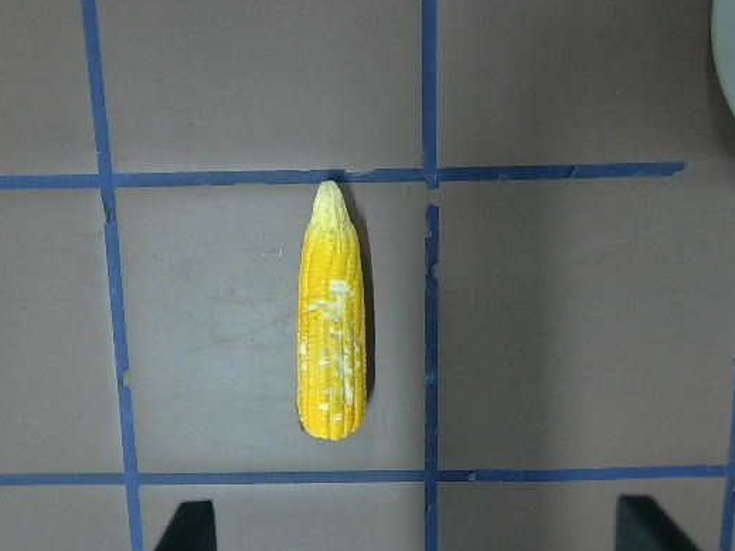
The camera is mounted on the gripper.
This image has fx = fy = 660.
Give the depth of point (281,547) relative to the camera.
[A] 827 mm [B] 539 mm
B
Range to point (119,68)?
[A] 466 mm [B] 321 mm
A
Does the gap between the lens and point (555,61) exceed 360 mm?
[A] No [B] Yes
B
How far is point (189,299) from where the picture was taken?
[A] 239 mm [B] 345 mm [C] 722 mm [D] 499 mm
D
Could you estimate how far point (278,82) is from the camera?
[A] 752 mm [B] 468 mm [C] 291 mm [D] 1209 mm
B
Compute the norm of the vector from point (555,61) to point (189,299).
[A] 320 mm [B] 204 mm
A
